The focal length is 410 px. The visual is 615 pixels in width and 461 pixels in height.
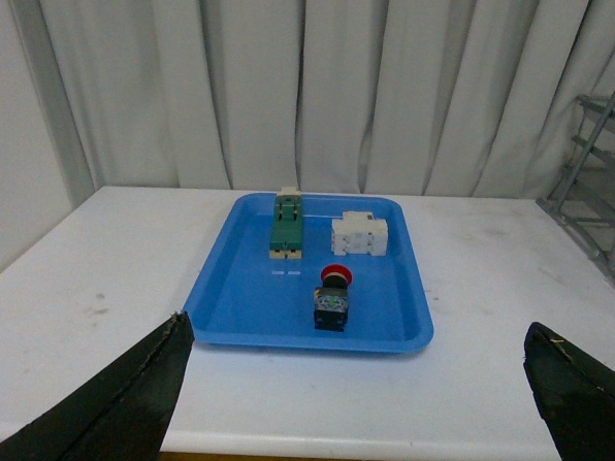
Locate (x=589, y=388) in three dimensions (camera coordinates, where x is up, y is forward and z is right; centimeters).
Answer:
(-3.0, 7.7, 5.4)

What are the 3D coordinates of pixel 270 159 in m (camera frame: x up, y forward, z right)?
(0.120, 0.697, -0.061)

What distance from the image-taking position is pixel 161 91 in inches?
25.35

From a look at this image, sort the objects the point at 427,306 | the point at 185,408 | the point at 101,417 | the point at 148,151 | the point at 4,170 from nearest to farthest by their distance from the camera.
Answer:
the point at 101,417
the point at 185,408
the point at 427,306
the point at 4,170
the point at 148,151

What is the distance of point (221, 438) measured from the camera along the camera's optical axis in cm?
34.8

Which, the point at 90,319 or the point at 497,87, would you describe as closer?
the point at 90,319

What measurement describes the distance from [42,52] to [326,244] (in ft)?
1.635

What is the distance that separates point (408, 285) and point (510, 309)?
0.126m

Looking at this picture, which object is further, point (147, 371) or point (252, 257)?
point (252, 257)

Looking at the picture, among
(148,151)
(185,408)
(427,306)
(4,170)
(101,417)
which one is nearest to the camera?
(101,417)

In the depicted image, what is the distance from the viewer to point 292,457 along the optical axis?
344mm

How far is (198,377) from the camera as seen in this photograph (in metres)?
0.400

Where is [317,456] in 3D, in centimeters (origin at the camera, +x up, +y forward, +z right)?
(-18.9, 34.2, 0.8)

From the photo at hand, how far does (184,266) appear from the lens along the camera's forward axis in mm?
552

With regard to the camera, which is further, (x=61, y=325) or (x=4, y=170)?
(x=4, y=170)

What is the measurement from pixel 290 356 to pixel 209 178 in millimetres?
397

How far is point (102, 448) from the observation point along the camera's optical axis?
2.65 inches

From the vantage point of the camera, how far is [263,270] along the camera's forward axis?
54.6cm

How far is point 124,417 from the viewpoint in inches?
2.86

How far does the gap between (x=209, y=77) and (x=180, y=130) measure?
98mm

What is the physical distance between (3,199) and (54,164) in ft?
0.358

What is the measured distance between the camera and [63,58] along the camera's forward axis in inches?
24.37

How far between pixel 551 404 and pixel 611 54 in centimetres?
68.5
